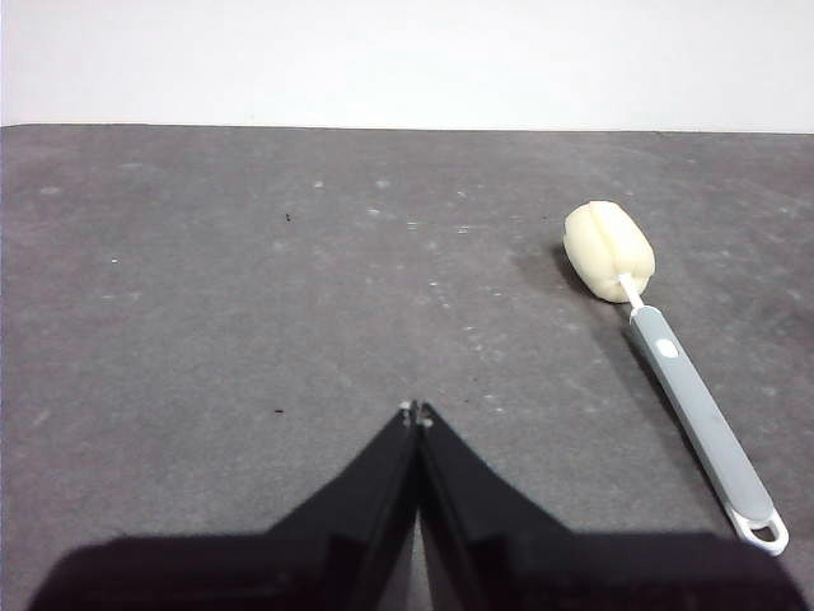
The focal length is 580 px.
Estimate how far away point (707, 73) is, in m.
0.776
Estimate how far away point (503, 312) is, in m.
0.399
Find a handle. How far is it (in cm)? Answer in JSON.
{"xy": [744, 497], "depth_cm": 26.0}
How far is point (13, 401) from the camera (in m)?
0.297
